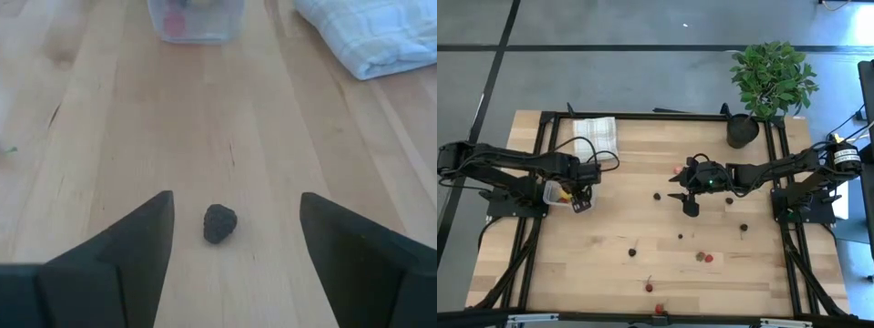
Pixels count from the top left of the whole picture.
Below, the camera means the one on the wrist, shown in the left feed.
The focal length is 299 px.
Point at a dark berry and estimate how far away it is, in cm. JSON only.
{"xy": [220, 223], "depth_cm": 20.8}
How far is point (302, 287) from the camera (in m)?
0.19
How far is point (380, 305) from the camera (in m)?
0.06
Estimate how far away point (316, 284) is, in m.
0.20
